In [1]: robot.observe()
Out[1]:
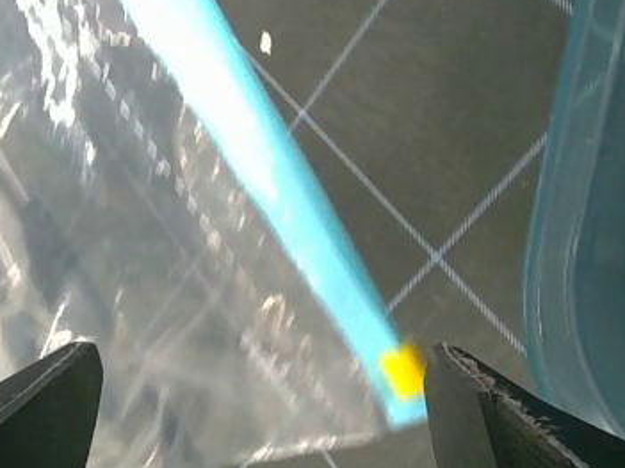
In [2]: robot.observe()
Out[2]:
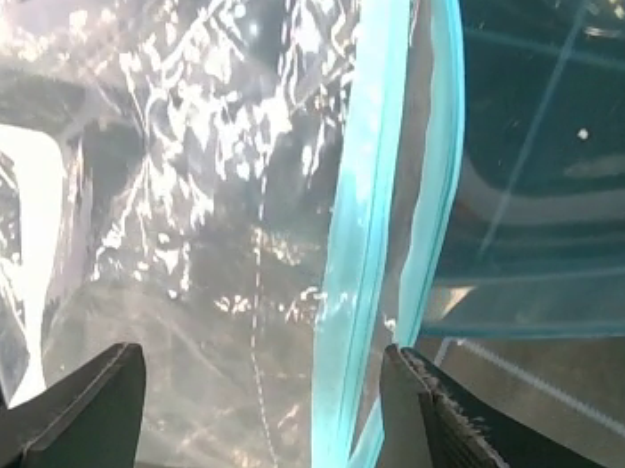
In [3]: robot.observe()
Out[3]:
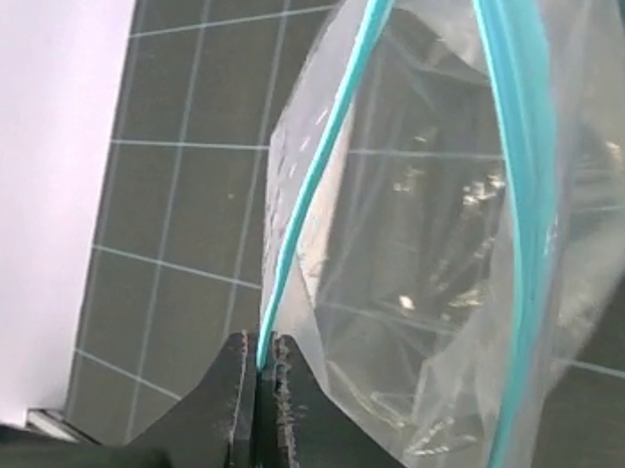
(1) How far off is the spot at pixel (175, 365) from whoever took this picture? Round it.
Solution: 59 centimeters
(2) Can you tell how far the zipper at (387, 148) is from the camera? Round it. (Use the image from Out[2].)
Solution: 14 centimeters
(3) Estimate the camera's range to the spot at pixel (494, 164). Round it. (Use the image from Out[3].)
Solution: 43 centimeters
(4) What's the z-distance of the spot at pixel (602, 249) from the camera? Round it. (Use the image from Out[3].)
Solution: 37 centimeters
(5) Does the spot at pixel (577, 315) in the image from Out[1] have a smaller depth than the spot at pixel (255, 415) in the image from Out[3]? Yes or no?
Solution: No
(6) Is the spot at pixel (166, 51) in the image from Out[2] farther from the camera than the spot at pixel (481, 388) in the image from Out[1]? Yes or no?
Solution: Yes
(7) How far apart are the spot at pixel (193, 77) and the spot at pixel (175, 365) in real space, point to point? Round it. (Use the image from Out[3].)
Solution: 26 centimeters
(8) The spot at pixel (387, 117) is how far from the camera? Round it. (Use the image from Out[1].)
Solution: 33 centimeters
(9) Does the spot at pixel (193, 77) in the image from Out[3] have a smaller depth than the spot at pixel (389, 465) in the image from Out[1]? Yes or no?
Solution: No
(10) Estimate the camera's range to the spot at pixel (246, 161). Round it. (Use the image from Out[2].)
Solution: 18 centimeters
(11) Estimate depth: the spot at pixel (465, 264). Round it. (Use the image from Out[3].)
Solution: 43 centimeters
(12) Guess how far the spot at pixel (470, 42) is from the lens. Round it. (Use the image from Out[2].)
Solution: 27 centimeters
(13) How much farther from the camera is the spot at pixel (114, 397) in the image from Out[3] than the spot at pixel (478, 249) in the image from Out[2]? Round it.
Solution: 38 centimeters
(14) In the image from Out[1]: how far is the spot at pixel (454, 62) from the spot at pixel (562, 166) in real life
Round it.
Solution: 12 centimeters
